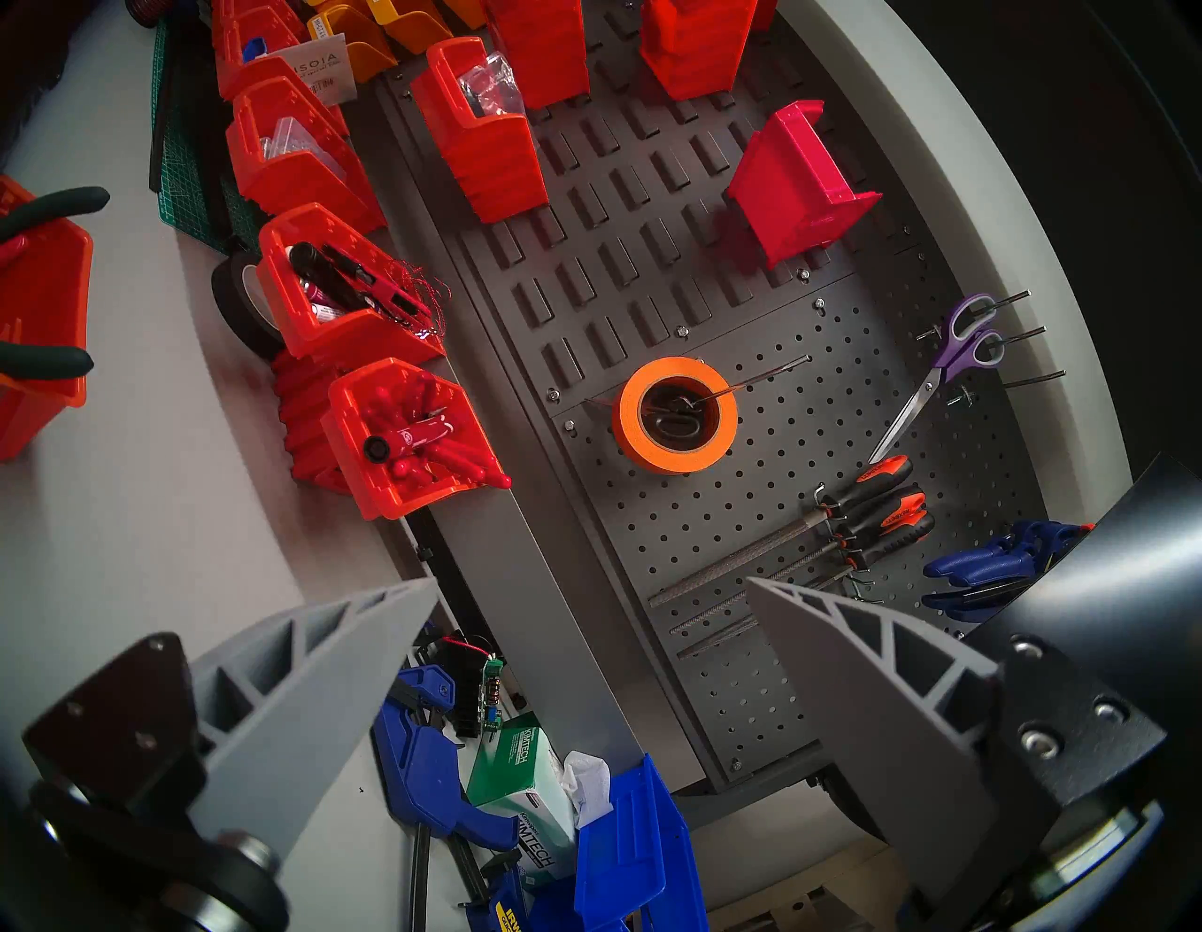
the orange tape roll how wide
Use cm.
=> 12.3 centimeters
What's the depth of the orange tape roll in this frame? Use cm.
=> Depth: 44.0 centimeters.
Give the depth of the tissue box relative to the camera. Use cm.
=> Roughly 39.6 centimeters.
